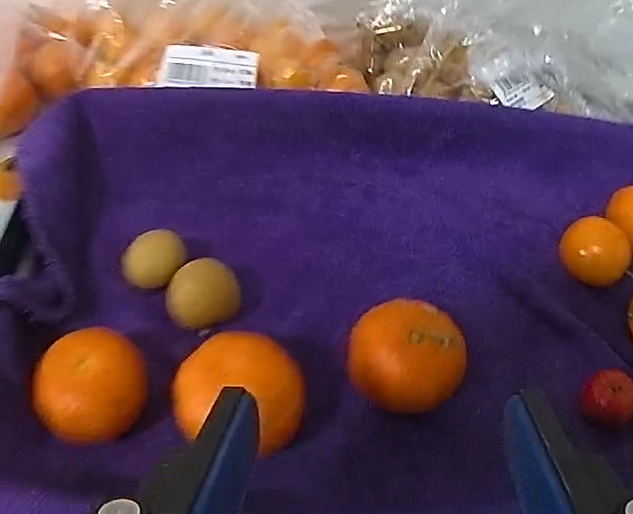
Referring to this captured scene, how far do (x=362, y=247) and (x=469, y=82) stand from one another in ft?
0.394

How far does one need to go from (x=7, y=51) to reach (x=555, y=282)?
31.3 centimetres

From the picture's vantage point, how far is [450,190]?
284 mm

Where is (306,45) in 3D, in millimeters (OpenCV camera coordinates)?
(-8, -119, 311)

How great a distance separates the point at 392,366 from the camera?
189mm

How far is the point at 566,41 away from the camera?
0.318 meters

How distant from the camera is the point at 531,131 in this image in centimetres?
28.3

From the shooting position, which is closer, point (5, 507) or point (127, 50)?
point (5, 507)

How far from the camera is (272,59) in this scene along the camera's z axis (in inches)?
11.88

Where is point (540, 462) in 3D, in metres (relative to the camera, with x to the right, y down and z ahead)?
(0.036, 0.034, 0.086)

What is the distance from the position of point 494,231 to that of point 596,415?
0.105 meters

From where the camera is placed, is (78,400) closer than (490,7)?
Yes

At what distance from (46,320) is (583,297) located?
228mm

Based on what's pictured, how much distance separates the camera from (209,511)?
81 millimetres

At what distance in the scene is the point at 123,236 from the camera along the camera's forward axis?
0.824 ft

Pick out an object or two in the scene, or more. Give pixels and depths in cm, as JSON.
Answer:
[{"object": "purple towel", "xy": [355, 204], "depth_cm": 27.4}, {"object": "small red fruit", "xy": [610, 397], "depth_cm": 19.2}]

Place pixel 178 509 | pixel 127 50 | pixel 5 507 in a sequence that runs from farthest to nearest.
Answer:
pixel 127 50
pixel 5 507
pixel 178 509

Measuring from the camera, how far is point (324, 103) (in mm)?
278
